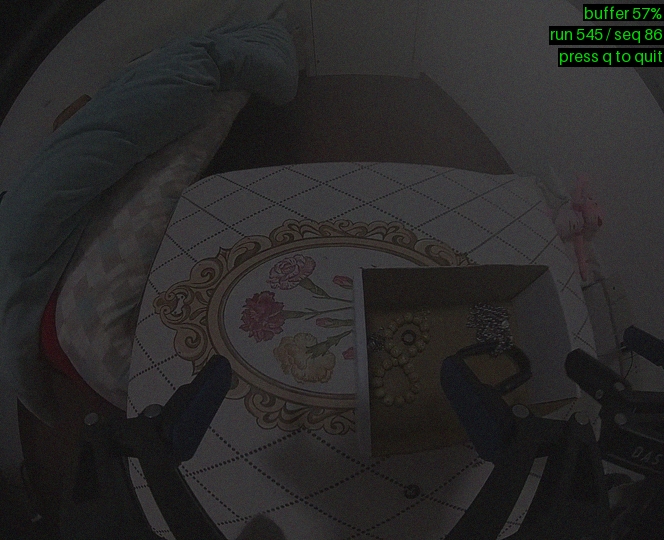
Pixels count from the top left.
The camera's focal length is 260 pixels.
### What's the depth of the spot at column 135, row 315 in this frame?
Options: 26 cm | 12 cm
26 cm

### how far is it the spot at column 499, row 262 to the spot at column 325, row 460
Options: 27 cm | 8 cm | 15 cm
27 cm

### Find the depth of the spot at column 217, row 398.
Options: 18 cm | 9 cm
9 cm

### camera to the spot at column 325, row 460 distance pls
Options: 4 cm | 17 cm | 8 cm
17 cm

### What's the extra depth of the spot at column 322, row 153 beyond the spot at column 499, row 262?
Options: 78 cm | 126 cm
78 cm

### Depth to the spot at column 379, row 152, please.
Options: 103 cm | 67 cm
103 cm

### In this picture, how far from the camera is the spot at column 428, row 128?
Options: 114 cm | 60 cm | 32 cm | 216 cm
114 cm

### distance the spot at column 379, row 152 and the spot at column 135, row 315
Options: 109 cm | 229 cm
109 cm

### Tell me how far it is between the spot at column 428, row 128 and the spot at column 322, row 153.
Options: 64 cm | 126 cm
64 cm

